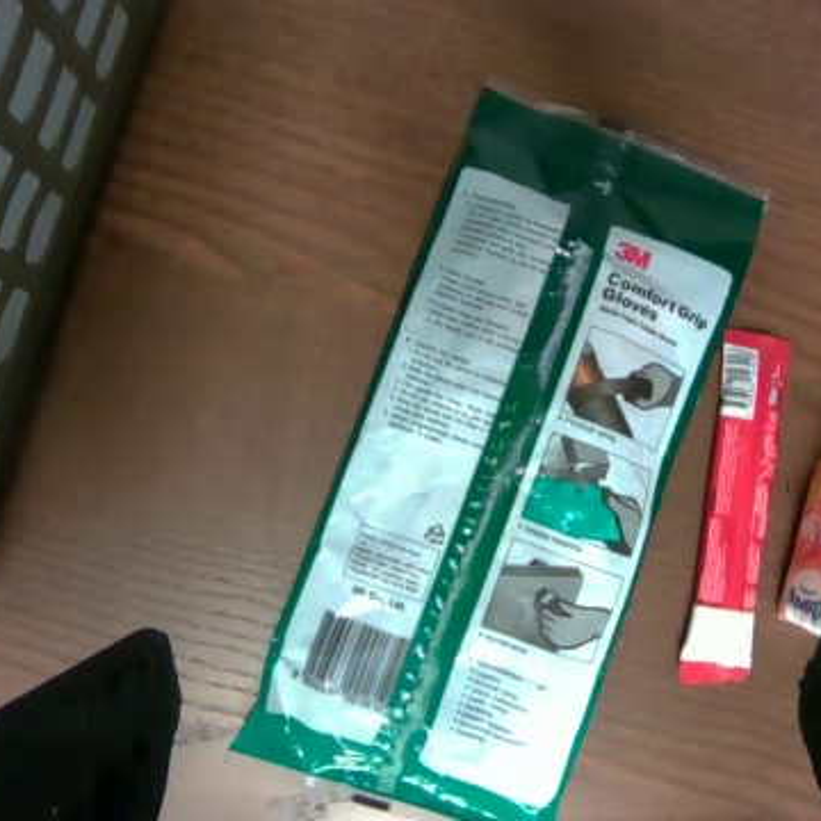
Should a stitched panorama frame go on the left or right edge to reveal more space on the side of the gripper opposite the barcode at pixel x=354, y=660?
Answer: Right.
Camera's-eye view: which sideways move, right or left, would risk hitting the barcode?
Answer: Left.
